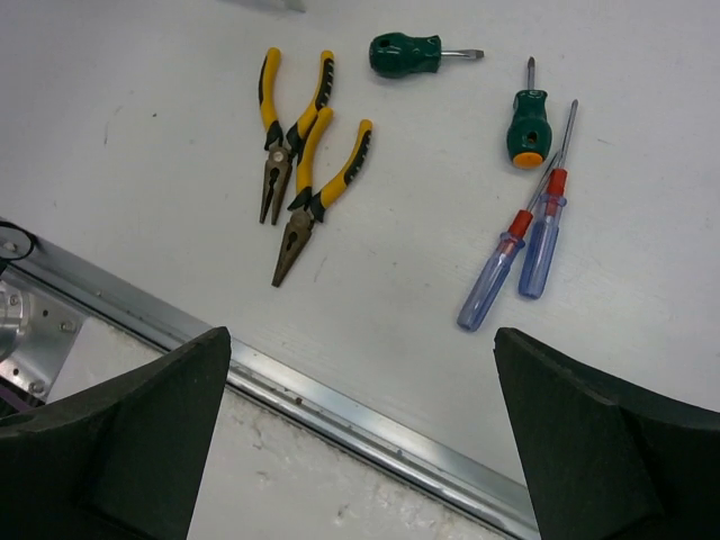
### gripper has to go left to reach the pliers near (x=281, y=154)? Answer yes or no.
Yes.

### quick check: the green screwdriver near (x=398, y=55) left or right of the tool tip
Right.

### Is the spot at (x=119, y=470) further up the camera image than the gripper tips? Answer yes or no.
No.

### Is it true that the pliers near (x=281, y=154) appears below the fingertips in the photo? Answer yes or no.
No.

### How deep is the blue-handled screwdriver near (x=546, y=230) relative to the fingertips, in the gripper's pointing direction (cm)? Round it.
16 cm.

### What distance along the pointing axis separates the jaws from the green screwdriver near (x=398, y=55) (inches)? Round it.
12 in.

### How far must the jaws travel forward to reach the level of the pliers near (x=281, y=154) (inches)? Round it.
10 in.

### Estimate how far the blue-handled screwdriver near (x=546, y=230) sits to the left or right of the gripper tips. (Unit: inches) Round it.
Right: 5 in.

